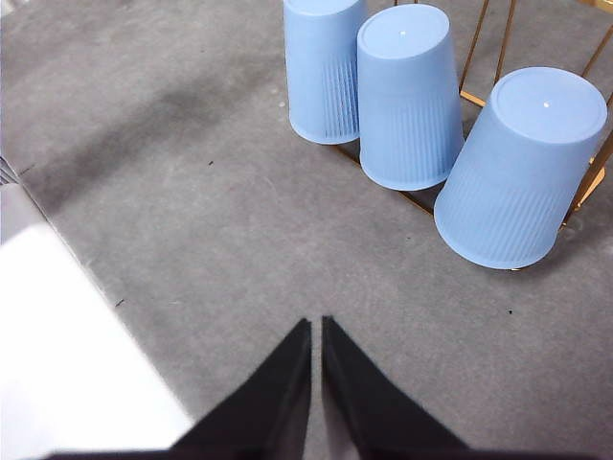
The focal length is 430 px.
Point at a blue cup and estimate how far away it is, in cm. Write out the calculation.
Position in the image: (501, 206)
Opposite edges: (475, 261), (569, 72)
Span in pixels = sqrt((569 - 475)^2 + (261 - 72)^2) = 211 px
Real span: about 11.9 cm
Distance from the camera = focal length * real span / span in pixels = 430 * 11.9 / 211 = 24.3 cm
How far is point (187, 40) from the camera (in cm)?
54.5
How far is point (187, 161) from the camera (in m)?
0.44
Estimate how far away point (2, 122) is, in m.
0.52
